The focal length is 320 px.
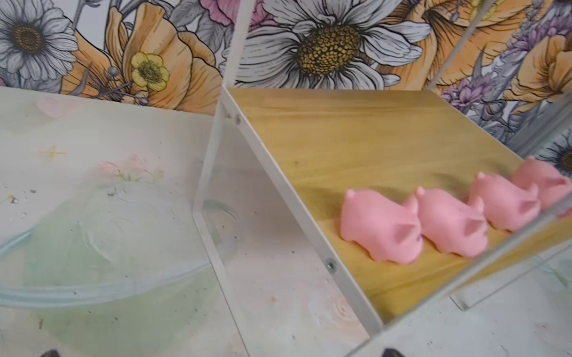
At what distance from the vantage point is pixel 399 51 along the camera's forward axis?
1.940 feet

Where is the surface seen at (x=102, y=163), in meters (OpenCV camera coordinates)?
(-0.230, -0.018, 0.362)

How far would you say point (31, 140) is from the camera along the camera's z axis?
0.340 m

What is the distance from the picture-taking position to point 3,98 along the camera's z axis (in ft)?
1.200

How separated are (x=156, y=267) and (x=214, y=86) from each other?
318 mm

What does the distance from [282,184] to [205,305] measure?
0.523 feet

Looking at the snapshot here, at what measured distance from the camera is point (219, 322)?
29.1 cm

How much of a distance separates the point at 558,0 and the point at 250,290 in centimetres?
67.2

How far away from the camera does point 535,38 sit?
666 millimetres

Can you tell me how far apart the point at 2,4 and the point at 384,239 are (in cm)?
50.8

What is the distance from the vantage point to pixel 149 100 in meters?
0.497

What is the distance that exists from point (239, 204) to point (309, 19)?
288mm

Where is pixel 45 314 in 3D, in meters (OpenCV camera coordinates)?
(-0.202, 0.108, 0.229)

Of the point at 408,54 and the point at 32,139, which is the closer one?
the point at 32,139

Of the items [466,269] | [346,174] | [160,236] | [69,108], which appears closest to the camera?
[466,269]

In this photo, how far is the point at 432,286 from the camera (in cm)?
19.5

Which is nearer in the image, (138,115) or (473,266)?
(473,266)

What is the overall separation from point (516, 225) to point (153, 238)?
0.309m

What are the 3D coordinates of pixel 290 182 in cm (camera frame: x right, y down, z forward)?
(0.1, 0.2, 21.0)

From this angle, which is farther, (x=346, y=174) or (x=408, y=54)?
(x=408, y=54)

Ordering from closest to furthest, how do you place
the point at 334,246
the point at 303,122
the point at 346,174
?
the point at 334,246 < the point at 346,174 < the point at 303,122

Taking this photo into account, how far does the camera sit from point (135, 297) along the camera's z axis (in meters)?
0.272

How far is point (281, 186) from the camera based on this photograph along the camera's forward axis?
0.700ft
